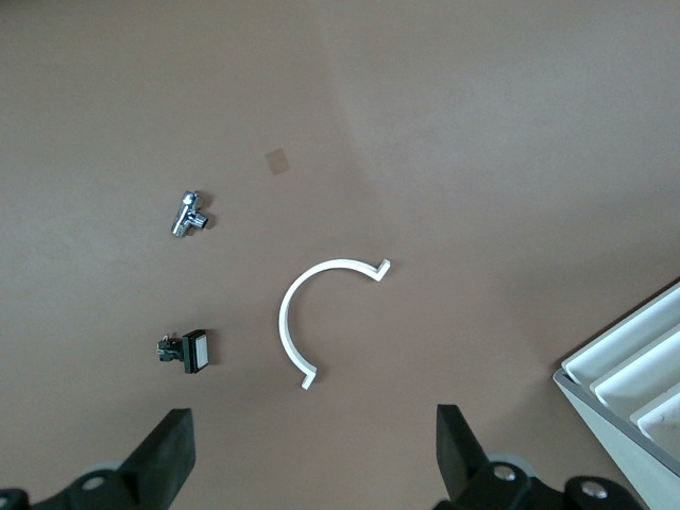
[request] Could you estimate how far the surface at (645,233) is from the camera? Reply in plain English.
[reply] Somewhere near 533 millimetres.
[request] how far away is the surface at (541,237) from the camera in this shot
Reply in plain English.
[reply] Looks like 535 millimetres.
[request] Which sits further from the lens, the surface at (109,257) or the surface at (610,398)? Reply in plain English.
[reply] I'd go with the surface at (109,257).
[request] Check: the surface at (411,353) nearer than 800 millimetres to camera?
[reply] yes
[request] From where this photo was taken, how far away is the surface at (344,224)? Reply in plain English.
[reply] I'd estimate 535 millimetres.
